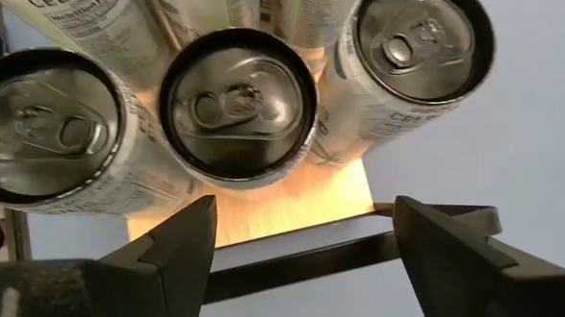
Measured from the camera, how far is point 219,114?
0.343 feet

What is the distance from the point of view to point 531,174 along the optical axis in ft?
1.07

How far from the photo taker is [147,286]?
0.189ft

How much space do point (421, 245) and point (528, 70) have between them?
37.2cm

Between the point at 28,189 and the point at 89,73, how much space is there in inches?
1.67

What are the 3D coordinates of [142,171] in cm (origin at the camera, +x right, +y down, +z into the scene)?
(-5.4, 0.5, 12.1)

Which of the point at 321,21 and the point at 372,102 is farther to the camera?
the point at 321,21

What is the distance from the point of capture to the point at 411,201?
100 mm

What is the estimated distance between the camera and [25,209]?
96 mm

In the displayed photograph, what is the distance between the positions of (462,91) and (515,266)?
7.0cm

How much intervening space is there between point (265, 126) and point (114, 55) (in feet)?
0.36

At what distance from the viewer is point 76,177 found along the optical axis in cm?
9.9

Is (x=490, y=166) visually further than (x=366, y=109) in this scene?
Yes

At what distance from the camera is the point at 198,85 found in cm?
10.7

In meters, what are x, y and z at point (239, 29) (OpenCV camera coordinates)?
(-0.015, -0.045, 0.109)

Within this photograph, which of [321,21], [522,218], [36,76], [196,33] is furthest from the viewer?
[522,218]

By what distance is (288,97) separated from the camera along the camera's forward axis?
107 mm

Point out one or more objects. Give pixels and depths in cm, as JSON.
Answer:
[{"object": "dark-topped cans", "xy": [238, 104], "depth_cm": 10.5}]
